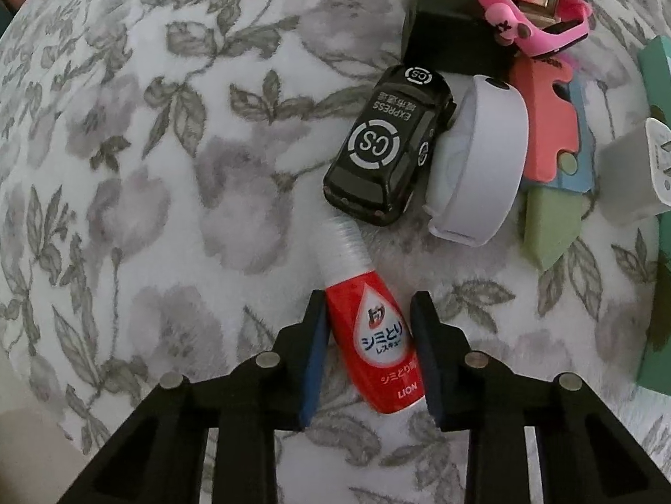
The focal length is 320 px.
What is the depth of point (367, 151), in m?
0.105
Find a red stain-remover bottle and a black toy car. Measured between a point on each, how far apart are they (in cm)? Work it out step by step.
Red stain-remover bottle: at (370, 327), depth ~ 10.1 cm
Black toy car: at (370, 181), depth ~ 10.4 cm
Offset in the image plane ~ 4.8 cm
Depth offset = 10.4 - 10.1 = 0.3 cm
Total distance = sqrt(offset in the image plane**2 + depth offset**2) = sqrt(4.8**2 + 0.3**2) = 4.8 cm
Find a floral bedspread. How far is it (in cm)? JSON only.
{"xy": [159, 113], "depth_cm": 12.9}
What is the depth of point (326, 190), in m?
0.108
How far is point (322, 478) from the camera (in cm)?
10.0
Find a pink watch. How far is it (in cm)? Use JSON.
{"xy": [538, 42], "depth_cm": 9.7}
